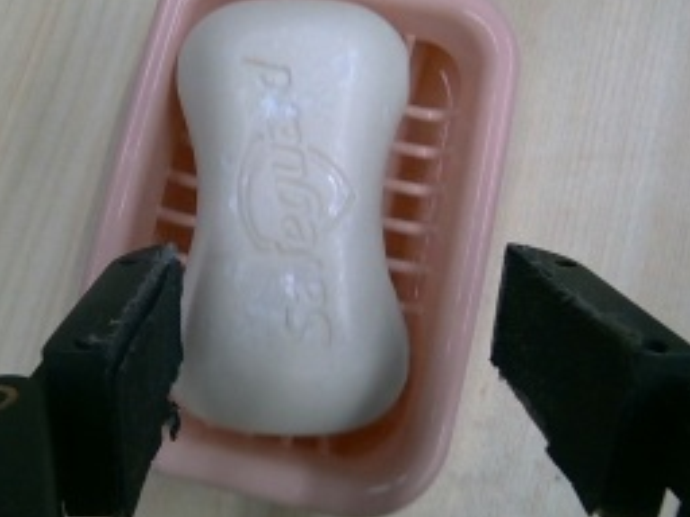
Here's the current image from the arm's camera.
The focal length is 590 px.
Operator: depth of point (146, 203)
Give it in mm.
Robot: 132mm.
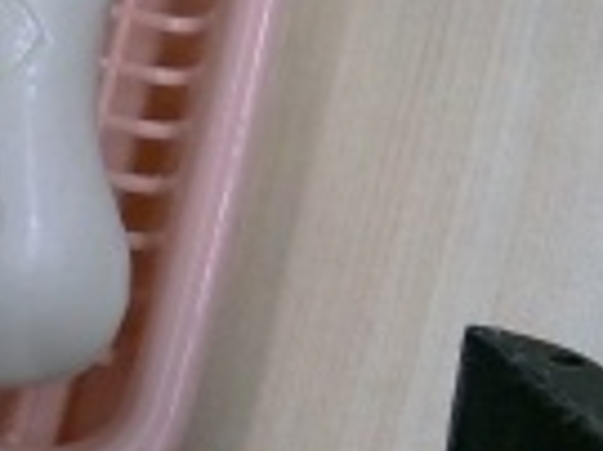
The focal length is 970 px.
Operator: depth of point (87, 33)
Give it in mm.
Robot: 141mm.
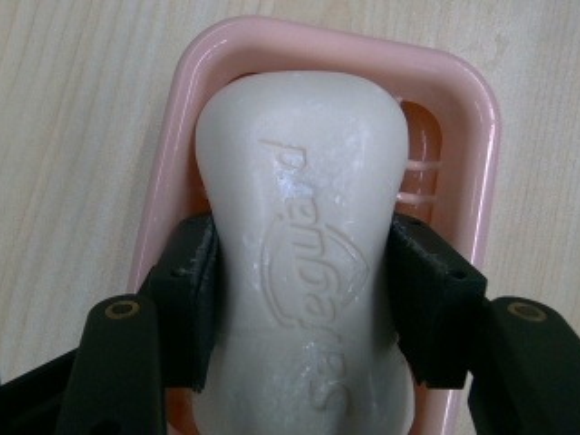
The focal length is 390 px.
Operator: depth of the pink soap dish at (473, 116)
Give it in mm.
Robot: 103mm.
